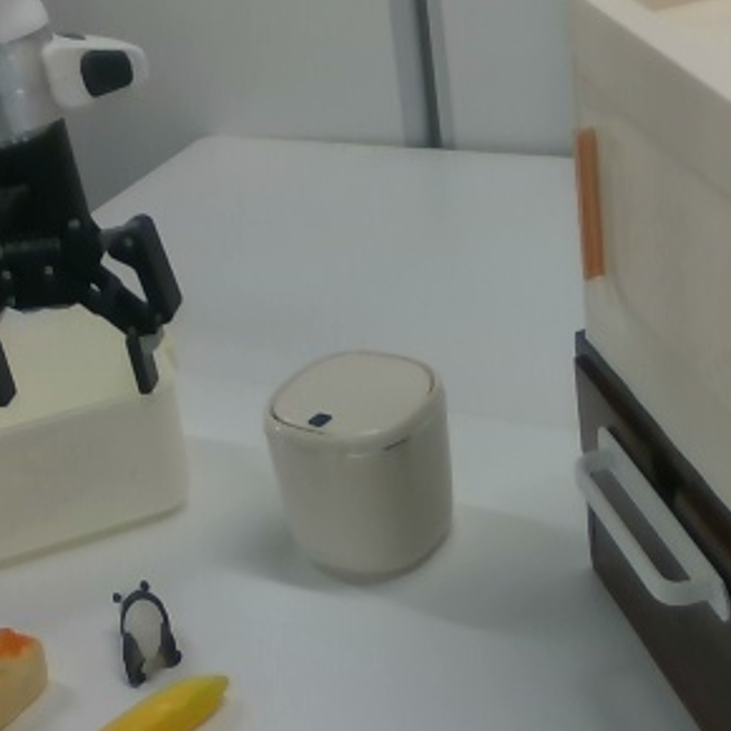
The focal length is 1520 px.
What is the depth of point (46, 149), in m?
0.827
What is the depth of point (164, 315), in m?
0.877
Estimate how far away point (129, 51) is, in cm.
84.4
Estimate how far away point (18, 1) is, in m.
0.792
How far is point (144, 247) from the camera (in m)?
0.861
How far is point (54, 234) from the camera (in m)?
0.860
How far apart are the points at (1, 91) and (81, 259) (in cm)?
10.9
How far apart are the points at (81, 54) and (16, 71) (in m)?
0.045
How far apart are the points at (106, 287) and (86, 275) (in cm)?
2.1
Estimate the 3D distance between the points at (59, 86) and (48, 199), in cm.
6.1
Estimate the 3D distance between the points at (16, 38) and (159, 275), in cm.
15.2
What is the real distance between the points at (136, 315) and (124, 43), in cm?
15.1
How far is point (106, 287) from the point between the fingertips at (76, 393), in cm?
7.3
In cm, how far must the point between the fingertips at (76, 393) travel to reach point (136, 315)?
7.3
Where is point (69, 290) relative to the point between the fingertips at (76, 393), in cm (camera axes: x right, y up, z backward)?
0.7, 5.5, 5.5
